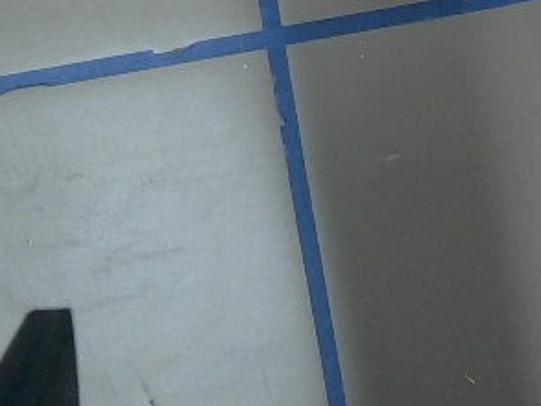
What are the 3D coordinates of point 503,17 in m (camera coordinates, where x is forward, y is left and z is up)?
(0.438, -0.120, 0.095)

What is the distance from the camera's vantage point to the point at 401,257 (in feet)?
1.564

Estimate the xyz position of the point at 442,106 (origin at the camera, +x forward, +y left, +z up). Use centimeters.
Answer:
(45.2, -9.0, 5.1)

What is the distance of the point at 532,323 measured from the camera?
1.595 feet

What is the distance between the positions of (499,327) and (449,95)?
5.29 inches

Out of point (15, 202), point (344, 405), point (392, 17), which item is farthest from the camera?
point (344, 405)

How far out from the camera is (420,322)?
48.7cm

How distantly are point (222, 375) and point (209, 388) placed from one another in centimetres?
1.1

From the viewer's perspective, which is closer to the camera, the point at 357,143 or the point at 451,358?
the point at 357,143

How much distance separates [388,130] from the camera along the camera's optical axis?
456 millimetres

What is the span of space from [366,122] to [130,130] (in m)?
0.126

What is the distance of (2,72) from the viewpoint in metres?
0.451

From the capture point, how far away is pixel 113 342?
19.46 inches

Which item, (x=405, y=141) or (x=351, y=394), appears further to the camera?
(x=351, y=394)

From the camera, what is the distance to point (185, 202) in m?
0.470

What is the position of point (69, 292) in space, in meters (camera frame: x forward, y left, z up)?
(0.486, 0.111, -0.049)

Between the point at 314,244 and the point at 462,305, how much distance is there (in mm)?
89

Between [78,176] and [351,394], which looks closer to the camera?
[78,176]

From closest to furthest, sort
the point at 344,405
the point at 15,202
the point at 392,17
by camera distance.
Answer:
1. the point at 392,17
2. the point at 15,202
3. the point at 344,405

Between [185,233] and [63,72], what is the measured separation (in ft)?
0.355

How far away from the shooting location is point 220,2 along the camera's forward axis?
43.8 centimetres

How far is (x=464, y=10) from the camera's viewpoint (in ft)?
1.433

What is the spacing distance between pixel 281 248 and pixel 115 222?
0.092 m
